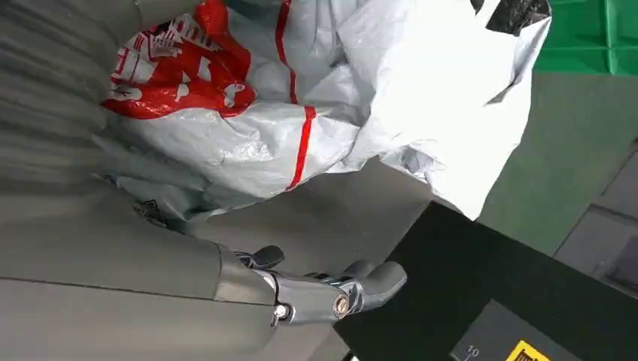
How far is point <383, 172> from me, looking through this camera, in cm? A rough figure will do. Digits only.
25
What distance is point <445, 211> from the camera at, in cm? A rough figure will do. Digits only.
29
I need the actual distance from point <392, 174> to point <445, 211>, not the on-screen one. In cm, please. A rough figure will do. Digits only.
7
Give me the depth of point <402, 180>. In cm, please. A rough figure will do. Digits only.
27
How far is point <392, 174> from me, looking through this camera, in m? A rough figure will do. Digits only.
0.26
